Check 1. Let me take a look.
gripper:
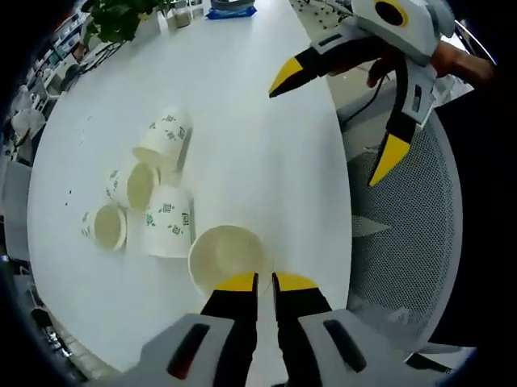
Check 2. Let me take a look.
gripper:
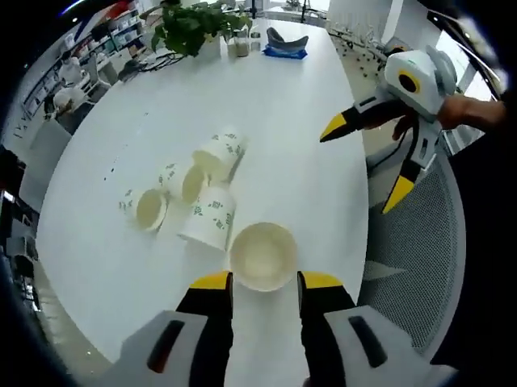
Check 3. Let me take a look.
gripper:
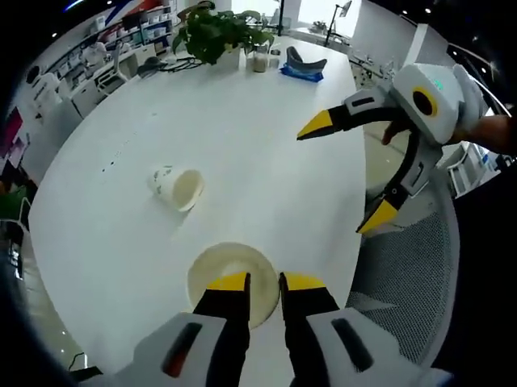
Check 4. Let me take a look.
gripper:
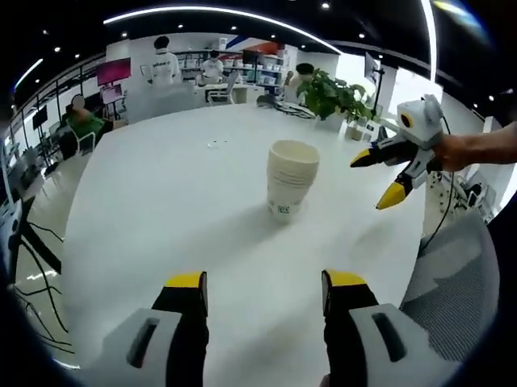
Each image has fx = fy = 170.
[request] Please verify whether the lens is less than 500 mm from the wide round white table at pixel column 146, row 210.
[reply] yes
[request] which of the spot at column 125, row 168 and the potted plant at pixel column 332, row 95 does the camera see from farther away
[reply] the potted plant at pixel column 332, row 95
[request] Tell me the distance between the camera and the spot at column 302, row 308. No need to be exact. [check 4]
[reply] 173 mm
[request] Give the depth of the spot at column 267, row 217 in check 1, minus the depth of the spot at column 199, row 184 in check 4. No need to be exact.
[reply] -102 mm
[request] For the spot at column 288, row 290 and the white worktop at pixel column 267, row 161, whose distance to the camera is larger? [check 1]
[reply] the white worktop at pixel column 267, row 161
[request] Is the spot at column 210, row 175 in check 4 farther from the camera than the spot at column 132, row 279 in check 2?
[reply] yes
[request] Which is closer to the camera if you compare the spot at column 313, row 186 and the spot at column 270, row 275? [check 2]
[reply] the spot at column 270, row 275
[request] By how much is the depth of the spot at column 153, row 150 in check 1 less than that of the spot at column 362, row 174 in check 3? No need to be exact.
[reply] 170 mm
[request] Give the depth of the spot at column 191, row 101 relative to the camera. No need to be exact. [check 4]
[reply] 887 mm
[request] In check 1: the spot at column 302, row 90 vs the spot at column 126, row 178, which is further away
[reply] the spot at column 302, row 90
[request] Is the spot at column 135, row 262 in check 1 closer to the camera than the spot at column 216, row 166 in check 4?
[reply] yes
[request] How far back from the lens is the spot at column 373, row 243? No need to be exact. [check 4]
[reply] 257 mm
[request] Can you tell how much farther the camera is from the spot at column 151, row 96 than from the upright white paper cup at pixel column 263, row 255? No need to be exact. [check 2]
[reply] 248 mm
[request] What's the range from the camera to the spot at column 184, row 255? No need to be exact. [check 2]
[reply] 251 mm
